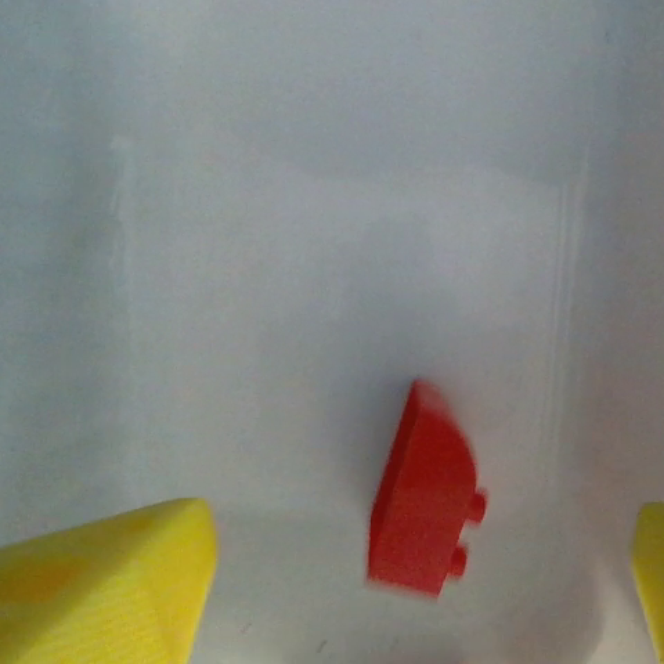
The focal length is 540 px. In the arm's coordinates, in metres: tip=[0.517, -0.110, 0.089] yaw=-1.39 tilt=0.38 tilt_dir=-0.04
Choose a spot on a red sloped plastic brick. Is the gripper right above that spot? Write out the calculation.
Red sloped plastic brick: pixel (426, 494)
Where the gripper would land: (408, 452)
Gap right in the image ≈ 0.004 m
Gap up in the image ≈ -0.010 m
Image right, in the arm's axes = (cos(yaw), sin(yaw)) = (cos(-1.39), sin(-1.39)) = (0.180, -0.984)
Image up, in the arm's axes = (-sin(yaw), cos(yaw)) = (0.984, 0.180)
Move = gap right × image right + gap up × image up = 0.004 × (0.180, -0.984) + (-0.010) × (0.984, 0.180) = (-0.009, -0.006) m
New position = tip + move = (0.517, -0.110) + (-0.009, -0.006) = (0.508, -0.116) m
Distance to move = √((-0.009)² + (-0.006)²) = 0.011 m
Lined up (within 0.02 m)? 0.011 < 0.02, so yes
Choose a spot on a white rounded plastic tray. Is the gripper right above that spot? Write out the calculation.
White rounded plastic tray: pixel (318, 206)
Where the gripper would land: (408, 452)
Gap right in the image ≈ -0.024 m
Gap up in the image ≈ 0.062 m
Image right, in the arm's axes = (cos(yaw), sin(yaw)) = (cos(-1.39), sin(-1.39)) = (0.180, -0.984)
Image up, in the arm's axes = (-sin(yaw), cos(yaw)) = (0.984, 0.180)
Move = gap right × image right + gap up × image up = -0.024 × (0.180, -0.984) + 0.062 × (0.984, 0.180) = (0.057, 0.035) m
New position = tip + move = (0.517, -0.110) + (0.057, 0.035) = (0.574, -0.075) m
Distance to move = √(0.057² + 0.035²) = 0.067 m
Lined up (within 0.02 m)? 0.067 ≥ 0.02, so no
